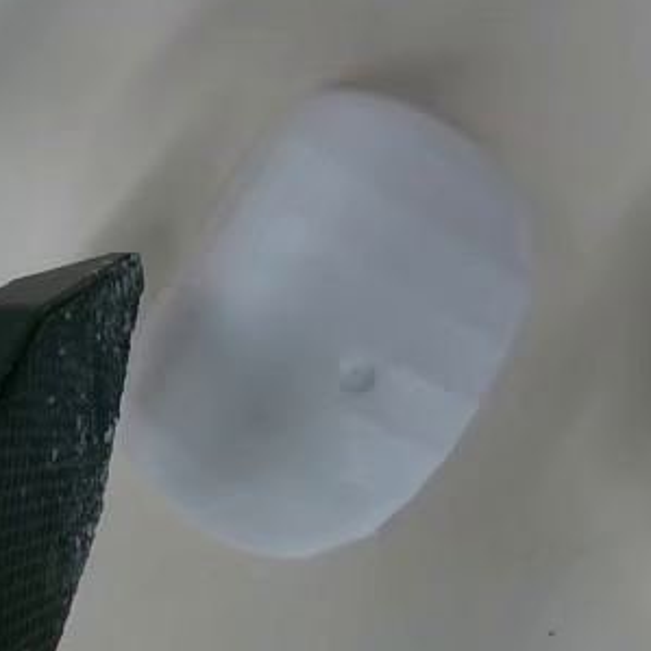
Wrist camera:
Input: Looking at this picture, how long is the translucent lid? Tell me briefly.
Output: I'd guess 5.8 cm.
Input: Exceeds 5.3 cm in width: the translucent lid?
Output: no
